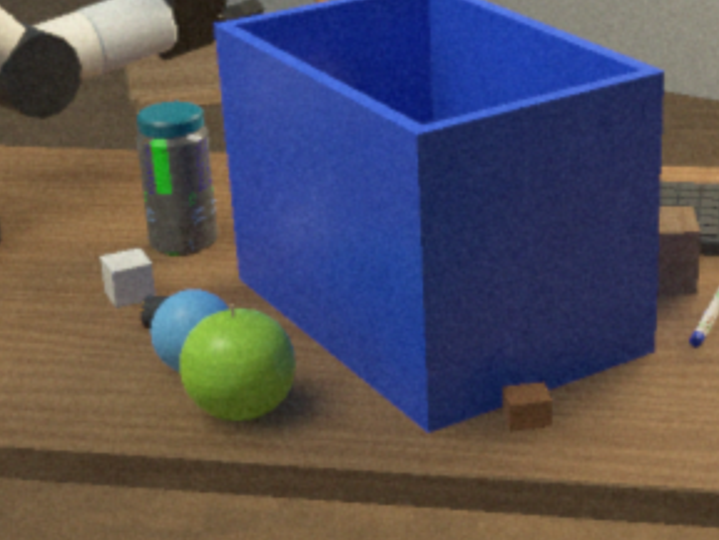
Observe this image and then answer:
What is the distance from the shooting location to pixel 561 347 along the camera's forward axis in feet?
3.662

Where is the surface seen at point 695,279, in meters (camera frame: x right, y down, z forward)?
(0.267, 0.008, 1.242)

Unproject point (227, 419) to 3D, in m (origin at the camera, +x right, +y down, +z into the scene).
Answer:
(-0.092, 0.104, 1.098)

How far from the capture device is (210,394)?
1.077 metres

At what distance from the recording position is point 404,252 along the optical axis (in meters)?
1.044

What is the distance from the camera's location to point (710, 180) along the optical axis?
1.457 meters

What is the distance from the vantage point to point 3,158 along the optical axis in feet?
5.263

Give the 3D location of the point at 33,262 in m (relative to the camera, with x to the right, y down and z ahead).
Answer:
(-0.282, -0.007, 1.372)

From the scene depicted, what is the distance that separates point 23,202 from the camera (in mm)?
1495

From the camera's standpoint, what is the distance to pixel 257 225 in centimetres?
125.5

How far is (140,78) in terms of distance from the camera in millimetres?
2900

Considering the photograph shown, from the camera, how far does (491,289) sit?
1064 mm
